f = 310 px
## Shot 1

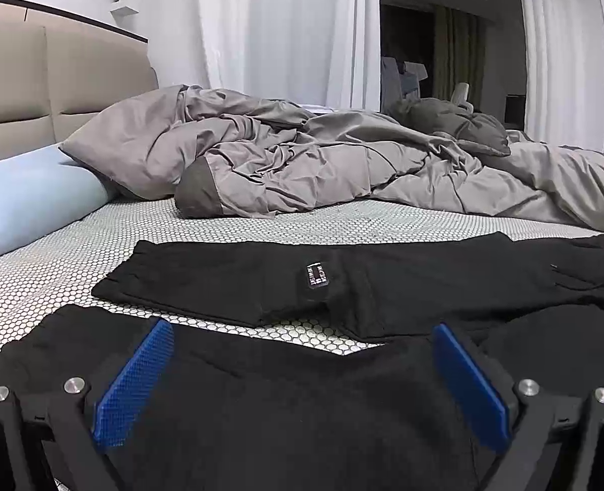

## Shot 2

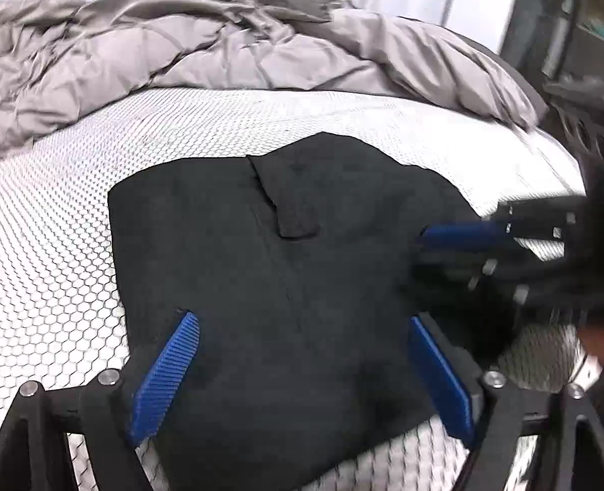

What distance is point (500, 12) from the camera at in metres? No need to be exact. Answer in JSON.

{"answer_m": 1.6}

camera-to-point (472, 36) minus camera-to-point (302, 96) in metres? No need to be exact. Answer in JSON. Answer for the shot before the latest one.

{"answer_m": 1.6}

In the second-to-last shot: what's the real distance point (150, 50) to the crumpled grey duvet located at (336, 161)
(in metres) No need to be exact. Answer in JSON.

{"answer_m": 2.0}

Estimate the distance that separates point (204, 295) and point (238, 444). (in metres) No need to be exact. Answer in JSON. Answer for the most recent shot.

{"answer_m": 0.1}

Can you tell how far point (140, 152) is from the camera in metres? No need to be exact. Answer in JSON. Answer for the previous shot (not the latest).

{"answer_m": 0.8}

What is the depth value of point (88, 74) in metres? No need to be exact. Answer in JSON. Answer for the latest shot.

{"answer_m": 0.4}

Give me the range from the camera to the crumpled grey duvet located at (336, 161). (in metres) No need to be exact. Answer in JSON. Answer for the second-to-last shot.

{"answer_m": 0.8}

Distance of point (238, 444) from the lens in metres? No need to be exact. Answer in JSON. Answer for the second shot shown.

{"answer_m": 0.1}

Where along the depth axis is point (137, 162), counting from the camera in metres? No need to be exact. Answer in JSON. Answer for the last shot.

{"answer_m": 0.3}

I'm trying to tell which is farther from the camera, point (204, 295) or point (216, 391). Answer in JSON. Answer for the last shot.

{"answer": "point (204, 295)"}

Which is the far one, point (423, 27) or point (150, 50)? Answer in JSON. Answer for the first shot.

{"answer": "point (423, 27)"}

